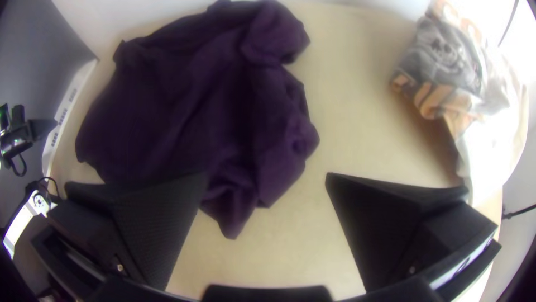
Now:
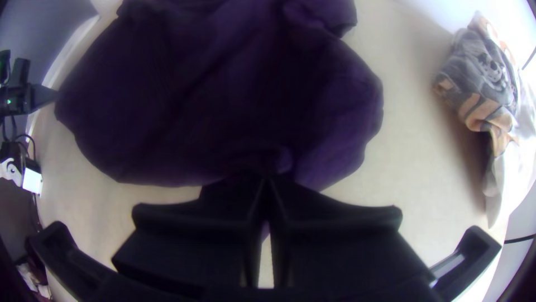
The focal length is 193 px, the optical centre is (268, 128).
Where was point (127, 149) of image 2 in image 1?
[146, 179]
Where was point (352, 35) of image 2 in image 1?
[308, 54]
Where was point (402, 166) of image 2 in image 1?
[361, 162]
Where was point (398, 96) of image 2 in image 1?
[354, 102]
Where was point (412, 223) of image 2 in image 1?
hidden
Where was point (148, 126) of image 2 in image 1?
[159, 160]
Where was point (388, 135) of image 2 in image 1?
[346, 138]
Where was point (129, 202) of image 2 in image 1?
hidden
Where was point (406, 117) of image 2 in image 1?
[363, 119]
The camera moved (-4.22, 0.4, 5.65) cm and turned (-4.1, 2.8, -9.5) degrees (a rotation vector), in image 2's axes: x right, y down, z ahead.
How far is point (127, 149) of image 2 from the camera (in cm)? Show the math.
In image 1: (146, 179)
Lens distortion: too large to triangulate
Depth ~ 16.8 cm
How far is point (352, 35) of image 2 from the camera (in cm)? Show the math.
In image 1: (308, 54)
Lens distortion: too large to triangulate
Depth ~ 23.0 cm
